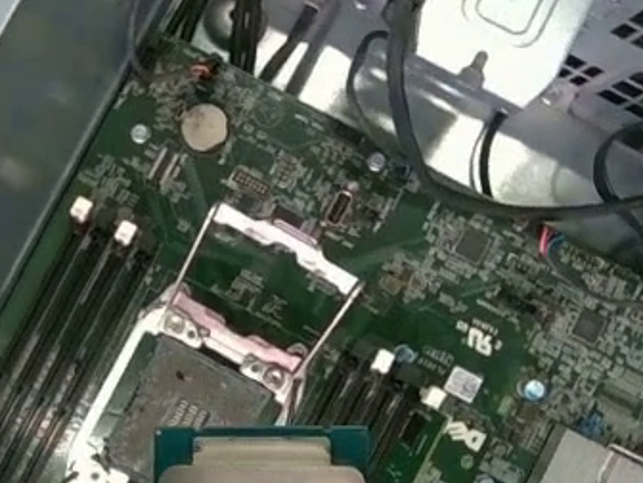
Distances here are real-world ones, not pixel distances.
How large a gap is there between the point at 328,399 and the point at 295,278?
0.051 metres

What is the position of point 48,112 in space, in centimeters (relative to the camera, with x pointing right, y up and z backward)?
(-9.4, 4.5, -25.2)

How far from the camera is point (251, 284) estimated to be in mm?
319

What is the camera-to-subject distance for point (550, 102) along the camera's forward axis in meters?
0.350

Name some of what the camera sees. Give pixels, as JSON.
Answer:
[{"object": "cpu cover", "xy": [284, 248]}]

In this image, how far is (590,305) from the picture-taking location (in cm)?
33.3

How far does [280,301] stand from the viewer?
0.319 meters

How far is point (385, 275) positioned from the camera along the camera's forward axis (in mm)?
325

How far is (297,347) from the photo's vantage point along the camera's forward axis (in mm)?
319

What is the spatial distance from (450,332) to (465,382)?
0.021m

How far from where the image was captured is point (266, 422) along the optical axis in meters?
0.314

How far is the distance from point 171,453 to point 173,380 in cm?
15.7

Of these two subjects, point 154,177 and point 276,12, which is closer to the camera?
point 154,177

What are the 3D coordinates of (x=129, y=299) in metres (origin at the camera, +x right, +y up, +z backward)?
(-0.080, -0.024, -0.309)

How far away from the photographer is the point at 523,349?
329 millimetres

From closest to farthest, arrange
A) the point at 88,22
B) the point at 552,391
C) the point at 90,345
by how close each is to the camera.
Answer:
the point at 88,22
the point at 90,345
the point at 552,391

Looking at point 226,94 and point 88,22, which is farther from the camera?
point 226,94

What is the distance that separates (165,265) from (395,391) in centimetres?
10.7
